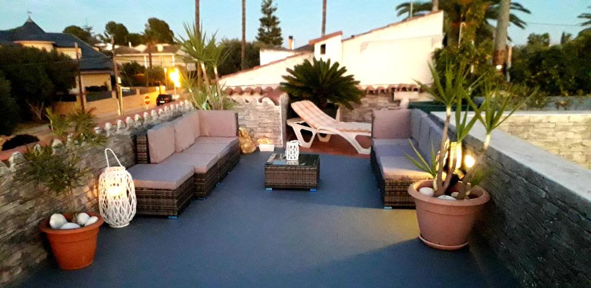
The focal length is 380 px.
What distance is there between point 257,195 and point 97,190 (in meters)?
1.98

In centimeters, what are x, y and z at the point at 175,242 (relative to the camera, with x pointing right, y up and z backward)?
(-122, -99, -386)

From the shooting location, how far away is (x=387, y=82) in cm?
1156

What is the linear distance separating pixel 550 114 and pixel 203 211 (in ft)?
17.3

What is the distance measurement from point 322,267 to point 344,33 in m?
9.62

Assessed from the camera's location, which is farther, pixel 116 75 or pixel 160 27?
pixel 160 27

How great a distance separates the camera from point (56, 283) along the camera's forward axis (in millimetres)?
3119

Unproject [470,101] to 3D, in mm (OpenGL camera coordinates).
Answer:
(1525, 369, -3311)

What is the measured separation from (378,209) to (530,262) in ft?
6.65

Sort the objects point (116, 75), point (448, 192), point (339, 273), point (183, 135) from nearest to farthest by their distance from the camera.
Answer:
point (339, 273)
point (448, 192)
point (183, 135)
point (116, 75)

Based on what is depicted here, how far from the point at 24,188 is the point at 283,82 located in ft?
22.5

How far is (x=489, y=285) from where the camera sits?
3.02 meters

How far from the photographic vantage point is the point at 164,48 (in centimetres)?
3475

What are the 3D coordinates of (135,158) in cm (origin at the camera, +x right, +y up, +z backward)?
(-213, -20, -507)

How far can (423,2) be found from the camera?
18219mm

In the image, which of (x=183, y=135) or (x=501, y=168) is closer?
(x=501, y=168)

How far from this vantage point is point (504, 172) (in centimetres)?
324

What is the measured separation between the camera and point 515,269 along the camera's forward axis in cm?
304

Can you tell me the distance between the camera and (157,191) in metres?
4.35

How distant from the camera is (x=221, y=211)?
469cm

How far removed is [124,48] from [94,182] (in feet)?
118

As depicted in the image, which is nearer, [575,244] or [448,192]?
[575,244]

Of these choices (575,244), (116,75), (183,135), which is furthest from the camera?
(116,75)
